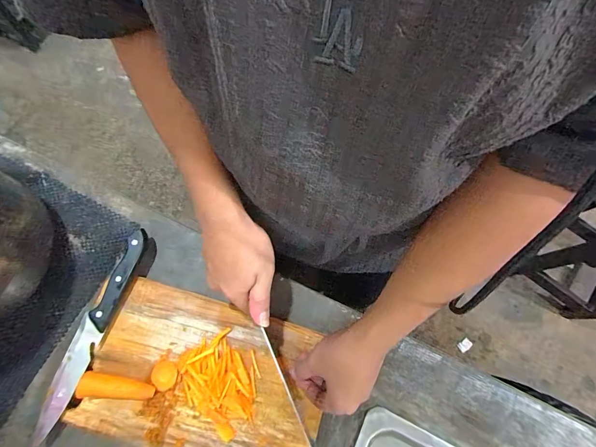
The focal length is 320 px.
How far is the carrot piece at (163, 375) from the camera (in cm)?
39.0
